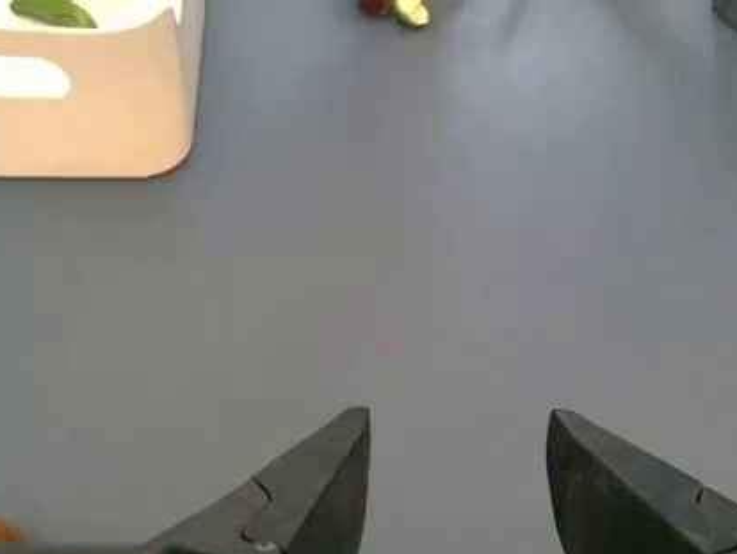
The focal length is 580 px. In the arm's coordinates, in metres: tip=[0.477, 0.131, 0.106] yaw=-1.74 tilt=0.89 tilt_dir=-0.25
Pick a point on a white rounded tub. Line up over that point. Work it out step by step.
White rounded tub: at (31, 107)
Going straight down, the gripper lands at: (408, 542)
Offset right in the image ≈ -0.157 m
Offset up in the image ≈ 0.154 m
Image right, in the arm's axes = (cos(yaw), sin(yaw)) = (cos(-1.74), sin(-1.74)) = (-0.168, -0.986)
Image up, in the arm's axes = (-sin(yaw), cos(yaw)) = (0.986, -0.168)
Move = offset right × image right + offset up × image up = -0.157 × (-0.168, -0.986) + 0.154 × (0.986, -0.168) = (0.178, 0.129) m
Target = tip + move = (0.477, 0.131) + (0.178, 0.129) = (0.655, 0.260) m
Length of the move = √(0.178² + 0.129²) = 0.220 m
Lined up before moving (within 0.02 m)? 0.220 ≥ 0.02, so no
